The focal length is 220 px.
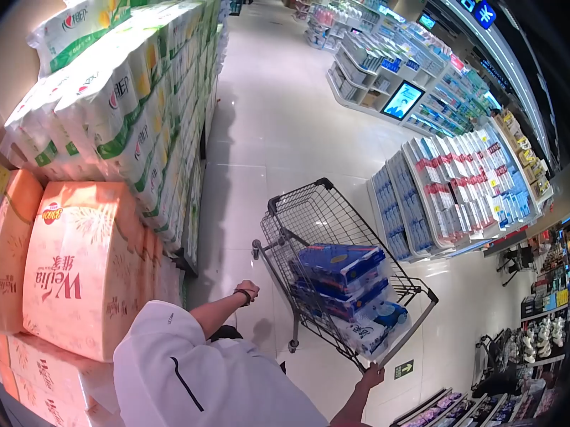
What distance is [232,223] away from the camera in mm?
1680

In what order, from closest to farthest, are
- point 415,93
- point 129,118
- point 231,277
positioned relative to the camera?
1. point 129,118
2. point 231,277
3. point 415,93

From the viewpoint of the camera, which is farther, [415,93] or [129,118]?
[415,93]

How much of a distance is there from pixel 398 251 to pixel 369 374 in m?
1.404

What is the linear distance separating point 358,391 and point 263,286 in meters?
1.115

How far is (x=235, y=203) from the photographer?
175.2 cm

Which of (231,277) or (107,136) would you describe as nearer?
(107,136)

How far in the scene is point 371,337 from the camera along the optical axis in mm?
575

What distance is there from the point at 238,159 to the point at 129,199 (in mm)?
1598

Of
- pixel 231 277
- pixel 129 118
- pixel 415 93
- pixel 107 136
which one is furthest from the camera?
pixel 415 93

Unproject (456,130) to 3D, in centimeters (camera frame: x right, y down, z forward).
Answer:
(324.7, -159.1, 295.5)

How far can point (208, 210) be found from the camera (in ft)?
5.431

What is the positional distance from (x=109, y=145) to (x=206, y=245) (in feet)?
4.447

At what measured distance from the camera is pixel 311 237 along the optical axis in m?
1.329

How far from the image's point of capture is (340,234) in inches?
46.69

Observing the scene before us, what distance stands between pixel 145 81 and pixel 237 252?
139.1 centimetres

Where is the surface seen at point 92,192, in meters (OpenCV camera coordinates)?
(-0.370, -0.046, 0.301)

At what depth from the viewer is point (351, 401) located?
18.48 inches

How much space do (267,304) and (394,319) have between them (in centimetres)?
108.1

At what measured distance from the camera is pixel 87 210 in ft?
0.938

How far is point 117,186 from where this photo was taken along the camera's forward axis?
0.326m

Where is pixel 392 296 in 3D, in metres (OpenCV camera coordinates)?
(0.413, 0.309, 0.722)

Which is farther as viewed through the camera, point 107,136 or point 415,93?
point 415,93
